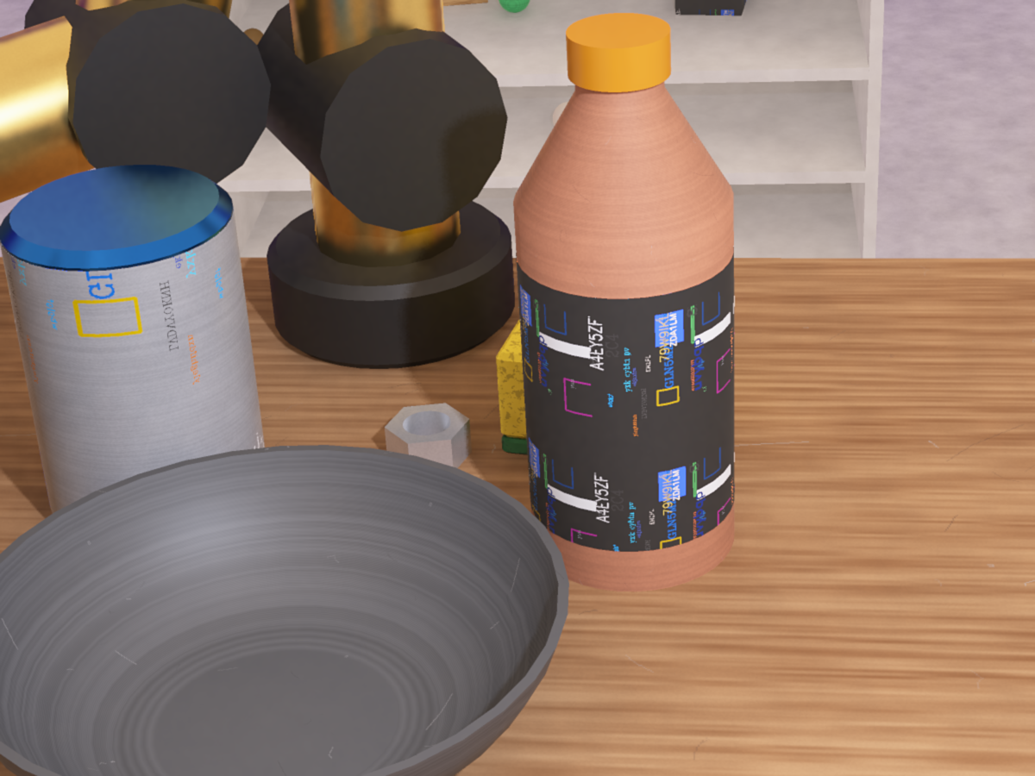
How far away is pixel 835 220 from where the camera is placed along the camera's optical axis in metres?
2.750

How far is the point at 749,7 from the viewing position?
106.24 inches

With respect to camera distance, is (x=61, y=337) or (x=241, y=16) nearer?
(x=61, y=337)

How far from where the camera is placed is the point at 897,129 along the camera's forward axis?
339.0 centimetres

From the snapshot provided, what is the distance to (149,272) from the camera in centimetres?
63.6

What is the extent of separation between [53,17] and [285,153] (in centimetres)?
194.8

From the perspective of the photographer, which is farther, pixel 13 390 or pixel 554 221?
pixel 13 390

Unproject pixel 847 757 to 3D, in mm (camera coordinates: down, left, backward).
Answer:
(102, -91, -578)

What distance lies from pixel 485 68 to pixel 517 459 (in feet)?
0.467

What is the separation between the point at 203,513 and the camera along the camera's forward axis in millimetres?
647

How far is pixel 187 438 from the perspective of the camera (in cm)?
66.7

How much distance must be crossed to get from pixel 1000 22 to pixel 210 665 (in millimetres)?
3406

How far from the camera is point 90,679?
60.8cm

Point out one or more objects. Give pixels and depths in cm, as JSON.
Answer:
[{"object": "nut", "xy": [430, 434], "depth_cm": 73.6}, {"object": "bottle", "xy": [628, 321], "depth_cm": 60.6}]

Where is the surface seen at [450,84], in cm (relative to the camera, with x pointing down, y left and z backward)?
(-10.9, 2.4, -74.8)

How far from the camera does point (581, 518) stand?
0.645m

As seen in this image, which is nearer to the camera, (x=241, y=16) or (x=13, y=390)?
(x=13, y=390)

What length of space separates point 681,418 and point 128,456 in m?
0.178
